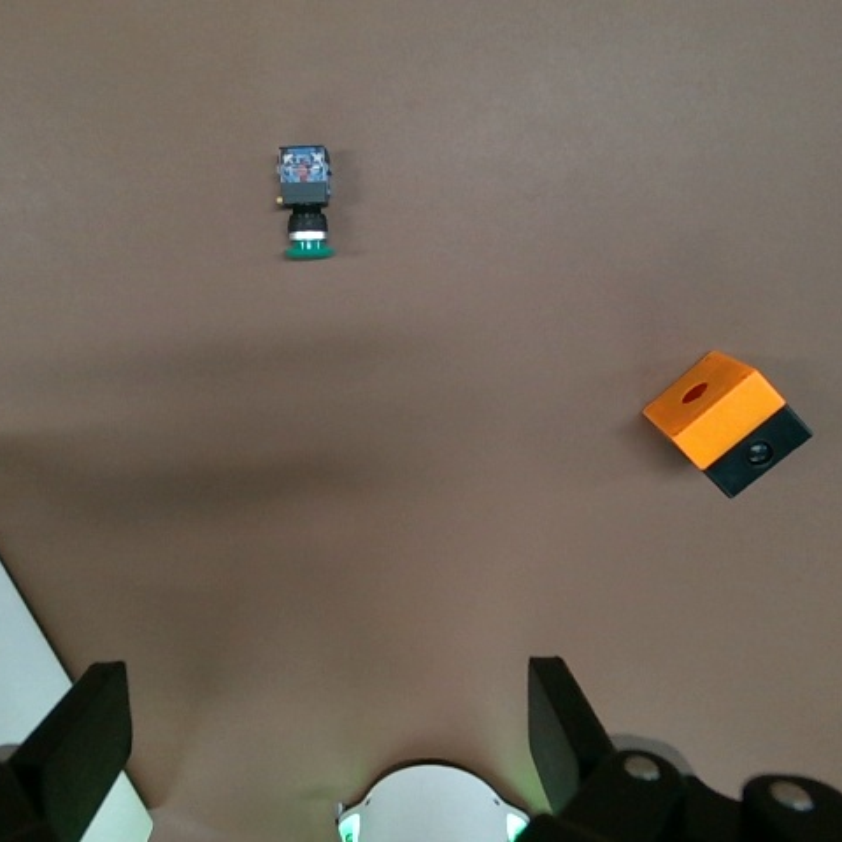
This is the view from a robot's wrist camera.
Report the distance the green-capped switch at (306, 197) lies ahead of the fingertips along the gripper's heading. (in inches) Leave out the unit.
13.7

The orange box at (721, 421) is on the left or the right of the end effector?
right

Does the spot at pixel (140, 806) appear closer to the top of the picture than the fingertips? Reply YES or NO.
NO.

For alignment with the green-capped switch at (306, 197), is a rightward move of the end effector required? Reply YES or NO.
NO.

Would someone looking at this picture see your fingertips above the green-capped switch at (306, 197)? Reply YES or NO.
NO.

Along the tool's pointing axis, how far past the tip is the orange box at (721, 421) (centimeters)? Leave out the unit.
30.5

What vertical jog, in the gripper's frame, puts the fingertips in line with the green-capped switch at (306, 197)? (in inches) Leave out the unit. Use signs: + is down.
-7.2

